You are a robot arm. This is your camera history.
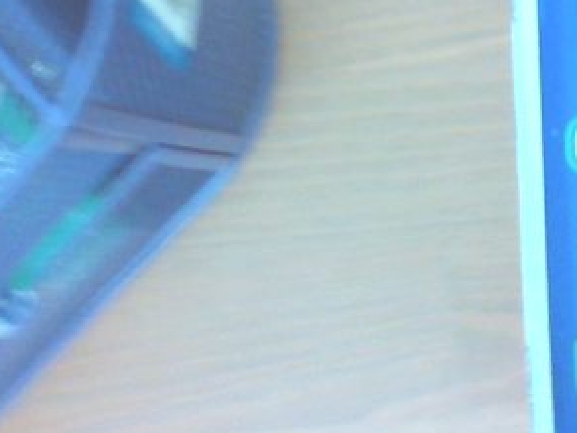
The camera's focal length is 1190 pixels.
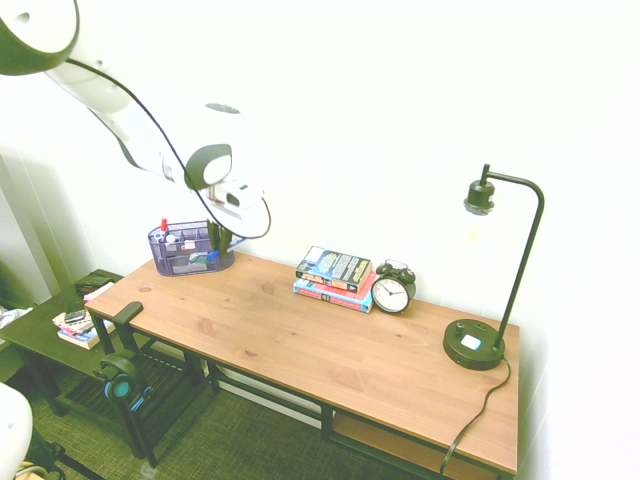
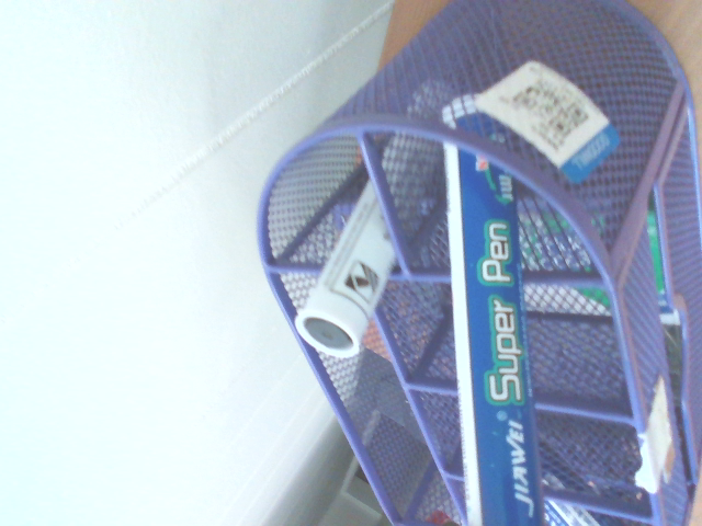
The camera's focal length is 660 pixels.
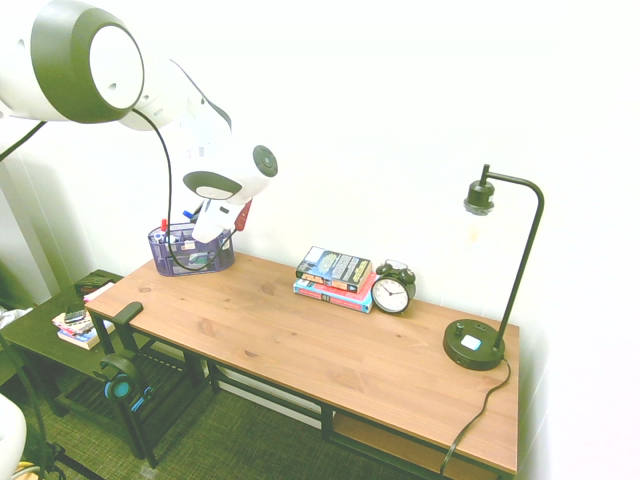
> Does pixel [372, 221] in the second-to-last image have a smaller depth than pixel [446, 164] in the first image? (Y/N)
Y
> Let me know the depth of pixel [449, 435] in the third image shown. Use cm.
23.0
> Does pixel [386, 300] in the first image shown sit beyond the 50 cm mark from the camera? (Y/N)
N
